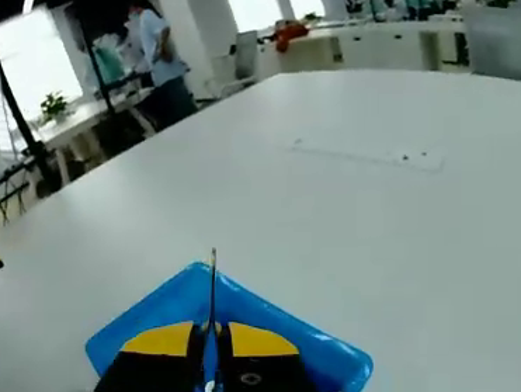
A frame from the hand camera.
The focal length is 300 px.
Going straight from the spot at (310, 263) to the container @ (316, 355) covers 12 cm.
The spot at (256, 372) appears at a camera distance of 7 cm.
The distance from the camera to the container @ (316, 355) is 17 cm.
